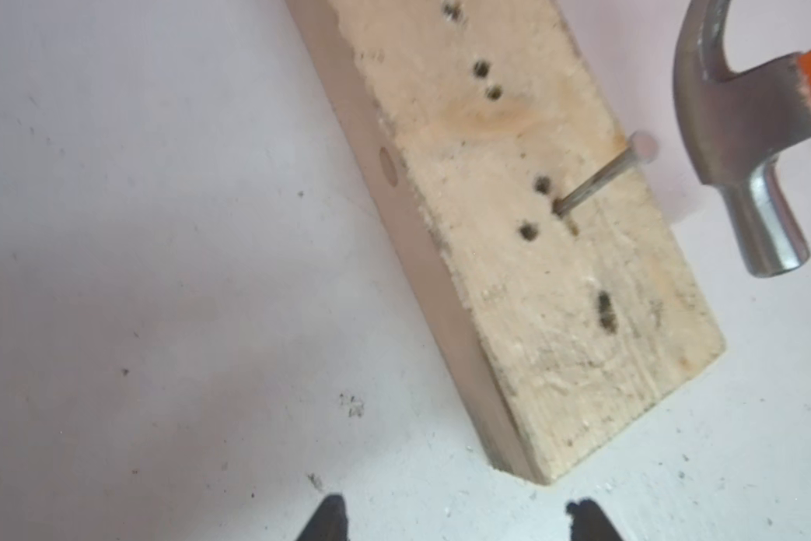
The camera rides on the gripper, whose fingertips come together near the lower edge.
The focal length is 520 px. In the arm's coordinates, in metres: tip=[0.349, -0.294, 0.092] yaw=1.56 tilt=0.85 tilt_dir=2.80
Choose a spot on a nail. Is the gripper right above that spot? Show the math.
Nail: pixel (598, 178)
Where the gripper would land: (370, 484)
Gap right in the image ≈ 0.048 m
Gap up in the image ≈ 0.077 m
Image right, in the arm's axes = (cos(yaw), sin(yaw)) = (cos(1.56), sin(1.56)) = (0.011, 1.000)
Image up, in the arm's axes = (-sin(yaw), cos(yaw)) = (-1.000, 0.011)
Move = gap right × image right + gap up × image up = 0.048 × (0.011, 1.000) + 0.077 × (-1.000, 0.011) = (-0.076, 0.049) m
Goal = tip + move = (0.349, -0.294) + (-0.076, 0.049) = (0.273, -0.245) m
Distance to move = √((-0.076)² + 0.049²) = 0.090 m
Lined up (within 0.02 m)? 0.090 ≥ 0.02, so no
